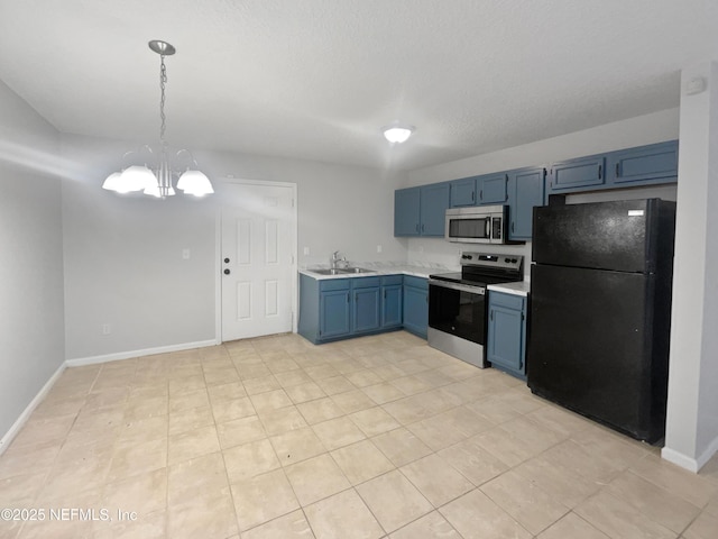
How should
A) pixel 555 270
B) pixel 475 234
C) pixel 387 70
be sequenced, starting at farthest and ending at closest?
1. pixel 475 234
2. pixel 555 270
3. pixel 387 70

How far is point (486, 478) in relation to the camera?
6.73 ft

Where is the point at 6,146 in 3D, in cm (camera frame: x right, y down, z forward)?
(-236, -82, 238)

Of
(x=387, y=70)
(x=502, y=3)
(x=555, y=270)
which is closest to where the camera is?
(x=502, y=3)

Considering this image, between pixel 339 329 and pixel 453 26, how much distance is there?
11.3 feet

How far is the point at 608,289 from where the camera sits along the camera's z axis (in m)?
2.51

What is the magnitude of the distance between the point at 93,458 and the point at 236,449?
85cm

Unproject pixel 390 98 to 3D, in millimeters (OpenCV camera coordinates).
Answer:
(235, -1259, 2615)

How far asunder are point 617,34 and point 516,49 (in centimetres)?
47

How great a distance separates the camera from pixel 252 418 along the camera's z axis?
2.71 m

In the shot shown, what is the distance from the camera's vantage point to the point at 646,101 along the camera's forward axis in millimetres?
2648

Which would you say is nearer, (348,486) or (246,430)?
(348,486)

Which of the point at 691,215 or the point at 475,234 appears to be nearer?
the point at 691,215

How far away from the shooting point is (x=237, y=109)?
2865 mm

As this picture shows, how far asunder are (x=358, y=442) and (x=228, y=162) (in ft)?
11.6

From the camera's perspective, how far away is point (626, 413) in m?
2.43

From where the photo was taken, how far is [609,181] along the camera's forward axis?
9.58ft

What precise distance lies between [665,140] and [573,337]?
1735mm

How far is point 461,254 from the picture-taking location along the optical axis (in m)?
4.66

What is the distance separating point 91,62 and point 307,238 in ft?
9.93

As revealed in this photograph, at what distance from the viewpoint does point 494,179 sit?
12.8ft

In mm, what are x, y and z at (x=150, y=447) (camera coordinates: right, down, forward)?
(-1362, 1164, 2326)

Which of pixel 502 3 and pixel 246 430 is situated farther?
pixel 246 430
